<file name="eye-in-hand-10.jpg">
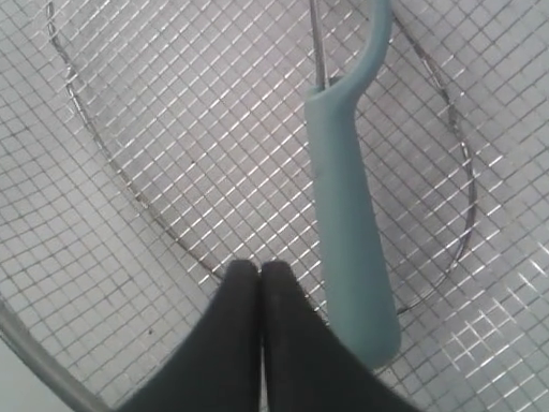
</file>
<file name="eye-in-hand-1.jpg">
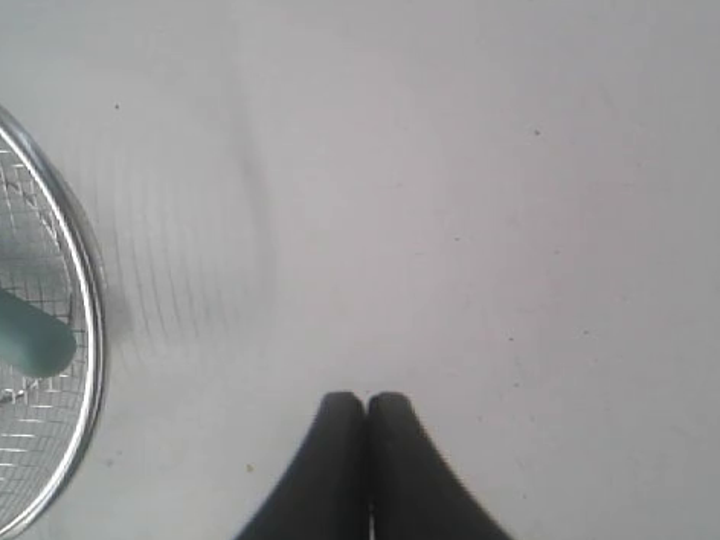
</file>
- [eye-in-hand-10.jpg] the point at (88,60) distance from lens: 23.6 cm
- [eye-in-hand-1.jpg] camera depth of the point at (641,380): 27.0 cm
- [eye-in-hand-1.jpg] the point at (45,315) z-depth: 29.9 cm
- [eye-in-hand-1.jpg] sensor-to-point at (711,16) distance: 24.6 cm
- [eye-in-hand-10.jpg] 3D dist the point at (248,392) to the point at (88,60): 19.7 cm
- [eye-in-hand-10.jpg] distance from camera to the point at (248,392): 8.4 cm
